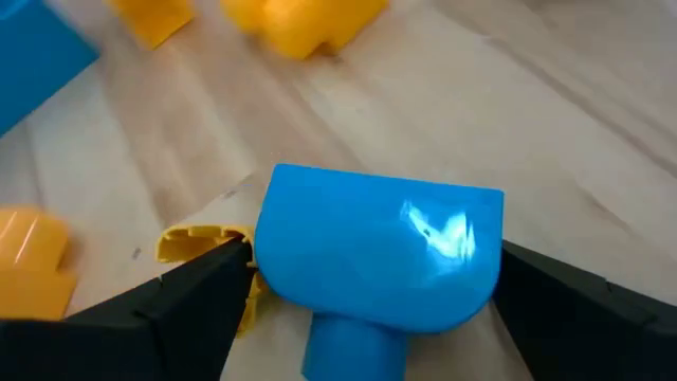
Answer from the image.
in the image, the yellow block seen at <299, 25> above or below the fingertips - above
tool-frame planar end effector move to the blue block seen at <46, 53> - left 16 centimetres and up 6 centimetres
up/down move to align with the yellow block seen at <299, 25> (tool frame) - up 7 centimetres
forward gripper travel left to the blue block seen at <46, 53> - 9 centimetres
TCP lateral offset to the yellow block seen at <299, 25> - left 3 centimetres
